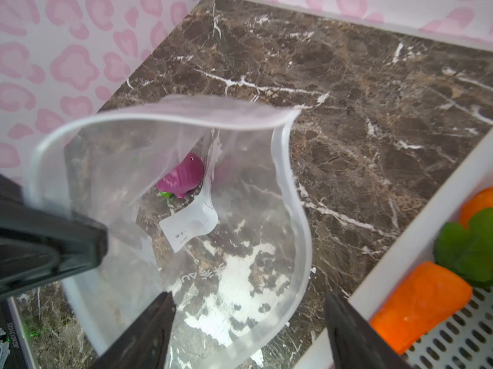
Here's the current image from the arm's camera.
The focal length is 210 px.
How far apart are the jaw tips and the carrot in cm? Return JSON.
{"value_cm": 18.3}
